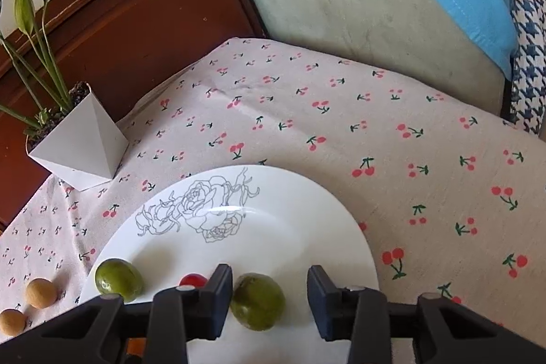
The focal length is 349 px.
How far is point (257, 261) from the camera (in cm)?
20.1
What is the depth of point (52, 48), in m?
0.302
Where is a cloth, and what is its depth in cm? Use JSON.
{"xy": [435, 167], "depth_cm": 19.3}
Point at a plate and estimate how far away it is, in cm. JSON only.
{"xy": [309, 223], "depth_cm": 19.6}
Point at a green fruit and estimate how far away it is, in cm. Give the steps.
Pixel: (259, 301)
Edge pixels: (250, 329), (267, 275)
Size in pixels = √((267 - 250)² + (329 - 275)²) = 57 px
Actual size ≈ 2.7 cm
Depth = focal length · actual size / size in pixels = 349 · 2.7 / 57 = 16.5 cm
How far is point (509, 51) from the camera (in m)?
0.216
